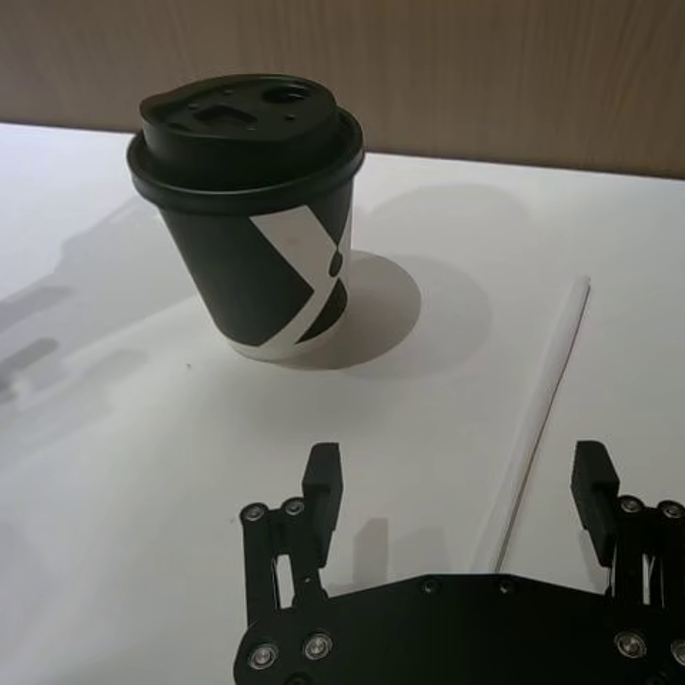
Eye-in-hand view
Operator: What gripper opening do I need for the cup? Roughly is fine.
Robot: roughly 79 mm
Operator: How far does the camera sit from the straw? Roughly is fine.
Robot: About 231 mm.
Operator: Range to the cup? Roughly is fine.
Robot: Its depth is about 202 mm.
